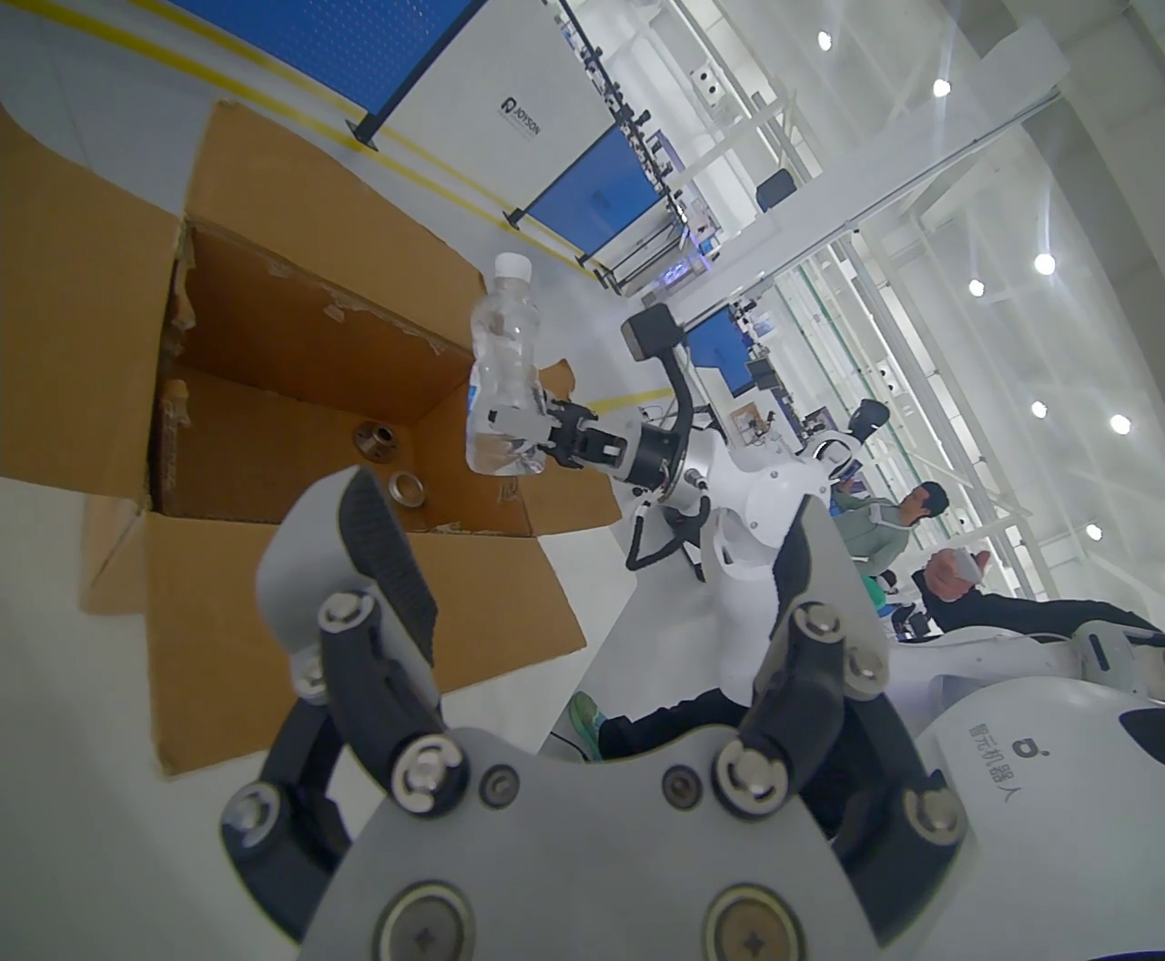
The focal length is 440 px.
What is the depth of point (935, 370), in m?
4.804
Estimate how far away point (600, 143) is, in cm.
297.1
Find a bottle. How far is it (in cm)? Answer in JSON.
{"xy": [503, 379], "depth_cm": 35.0}
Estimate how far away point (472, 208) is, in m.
2.752
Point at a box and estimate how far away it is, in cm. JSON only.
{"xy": [192, 369], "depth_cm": 39.7}
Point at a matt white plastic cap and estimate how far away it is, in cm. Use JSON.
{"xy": [507, 265], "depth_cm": 34.7}
